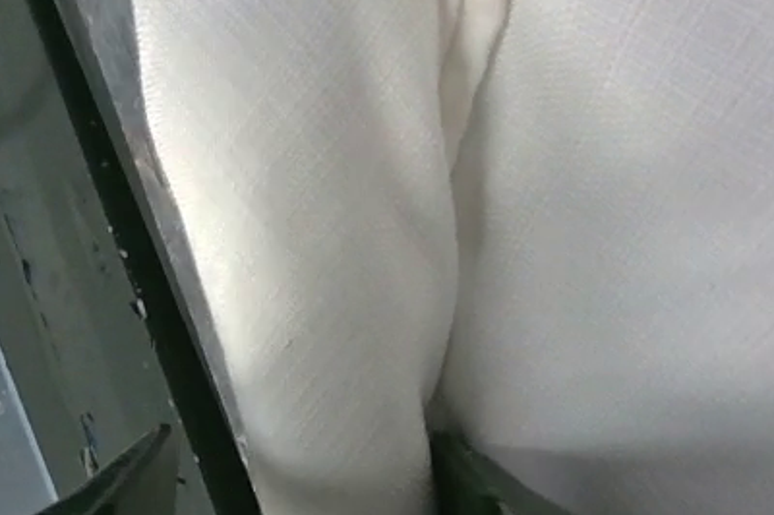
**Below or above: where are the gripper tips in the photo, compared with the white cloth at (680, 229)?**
In the photo, the gripper tips are below the white cloth at (680, 229).

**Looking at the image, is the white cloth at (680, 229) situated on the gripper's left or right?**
Confirmed: right.

